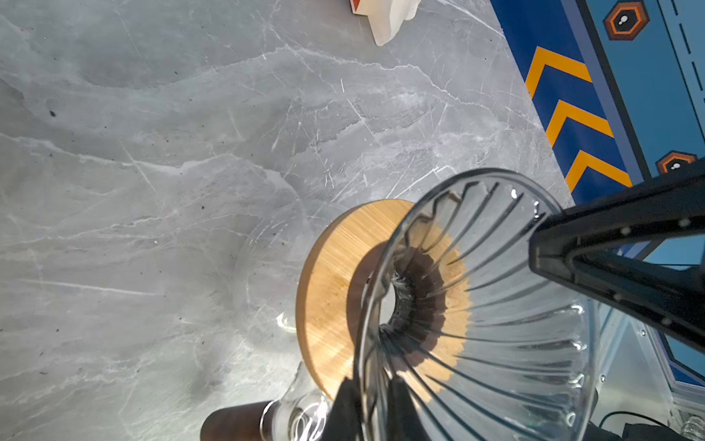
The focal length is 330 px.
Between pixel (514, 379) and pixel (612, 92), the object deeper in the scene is pixel (612, 92).
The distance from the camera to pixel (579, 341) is 0.136 m.
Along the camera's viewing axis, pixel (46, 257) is 0.202 m out.
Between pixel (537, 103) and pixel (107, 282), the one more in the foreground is pixel (107, 282).
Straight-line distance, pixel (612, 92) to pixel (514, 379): 0.471 m.
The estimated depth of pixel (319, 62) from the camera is 0.294 m.
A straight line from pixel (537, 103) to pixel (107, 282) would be 0.580 m long.
